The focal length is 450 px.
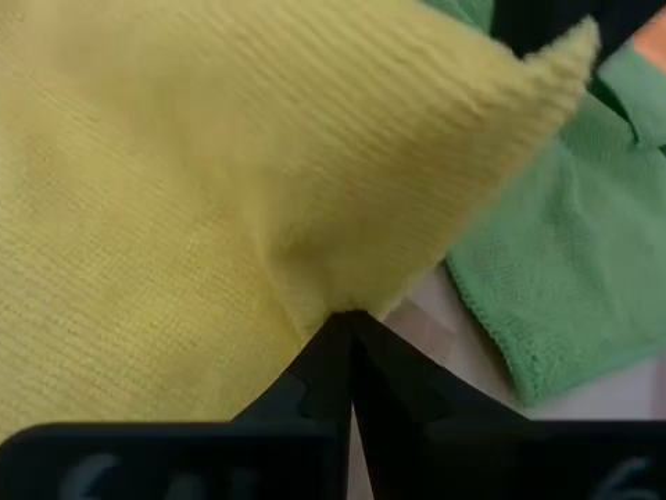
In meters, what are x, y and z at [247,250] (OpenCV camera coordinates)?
(-0.021, 0.000, 0.109)

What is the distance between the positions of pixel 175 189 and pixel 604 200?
0.161 metres

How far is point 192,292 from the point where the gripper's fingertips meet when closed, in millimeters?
38

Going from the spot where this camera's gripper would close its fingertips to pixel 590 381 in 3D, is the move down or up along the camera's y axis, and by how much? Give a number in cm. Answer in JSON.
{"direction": "down", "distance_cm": 2.2}

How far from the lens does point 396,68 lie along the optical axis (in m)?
0.066

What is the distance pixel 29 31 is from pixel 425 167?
10.4 cm

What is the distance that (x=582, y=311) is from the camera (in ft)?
0.521

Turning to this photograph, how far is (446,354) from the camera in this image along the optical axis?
0.127 metres

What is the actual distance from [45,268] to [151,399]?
0.036 metres

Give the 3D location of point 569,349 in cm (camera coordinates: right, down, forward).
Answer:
(7.5, 3.2, 14.8)

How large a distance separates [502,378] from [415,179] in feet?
0.270

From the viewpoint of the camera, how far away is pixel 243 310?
0.106m

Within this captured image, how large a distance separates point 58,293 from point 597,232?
0.577 ft

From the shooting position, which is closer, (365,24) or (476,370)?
(365,24)

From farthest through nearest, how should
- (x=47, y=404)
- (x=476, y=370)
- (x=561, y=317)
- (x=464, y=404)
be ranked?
(x=561, y=317)
(x=476, y=370)
(x=47, y=404)
(x=464, y=404)

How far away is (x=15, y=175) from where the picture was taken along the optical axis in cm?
9.6

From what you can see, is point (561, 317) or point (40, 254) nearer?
point (40, 254)

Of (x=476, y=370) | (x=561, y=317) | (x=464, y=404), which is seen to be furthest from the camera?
(x=561, y=317)

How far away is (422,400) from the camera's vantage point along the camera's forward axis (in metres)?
0.064

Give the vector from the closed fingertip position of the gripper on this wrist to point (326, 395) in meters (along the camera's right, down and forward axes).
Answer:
(-0.004, 0.001, -0.045)

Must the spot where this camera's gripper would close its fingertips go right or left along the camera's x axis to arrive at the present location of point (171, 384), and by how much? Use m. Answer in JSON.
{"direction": "left", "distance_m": 0.038}

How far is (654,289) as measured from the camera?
0.589 ft

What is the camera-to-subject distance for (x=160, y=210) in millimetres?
106

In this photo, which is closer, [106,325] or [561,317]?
[106,325]

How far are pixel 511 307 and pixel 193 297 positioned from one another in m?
0.099

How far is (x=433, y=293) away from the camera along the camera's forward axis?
0.446ft

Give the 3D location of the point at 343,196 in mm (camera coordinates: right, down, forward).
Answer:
(2, -10, 82)
